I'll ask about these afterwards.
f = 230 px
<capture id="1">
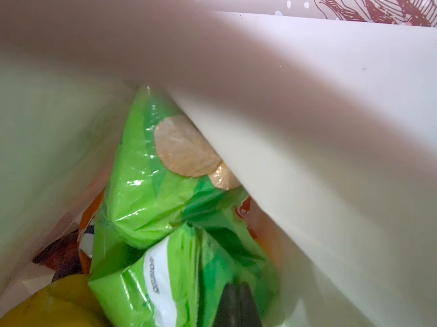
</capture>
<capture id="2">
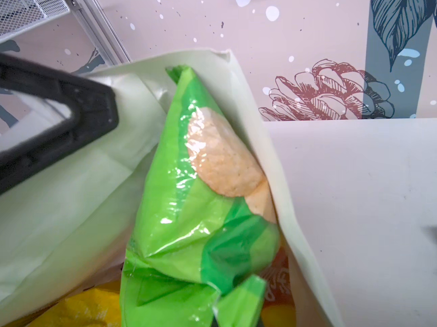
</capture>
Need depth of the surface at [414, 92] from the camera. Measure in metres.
approximately 0.373 m
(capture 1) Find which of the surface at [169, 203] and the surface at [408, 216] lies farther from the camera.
the surface at [408, 216]
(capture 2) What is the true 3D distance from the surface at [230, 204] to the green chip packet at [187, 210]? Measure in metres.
approximately 0.017 m
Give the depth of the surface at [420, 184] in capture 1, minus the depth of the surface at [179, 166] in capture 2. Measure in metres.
0.121 m
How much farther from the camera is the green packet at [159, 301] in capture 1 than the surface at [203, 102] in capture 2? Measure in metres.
0.038 m
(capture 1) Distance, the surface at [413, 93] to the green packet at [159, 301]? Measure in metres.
approximately 0.325 m
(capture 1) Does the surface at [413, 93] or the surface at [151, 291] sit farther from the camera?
the surface at [413, 93]
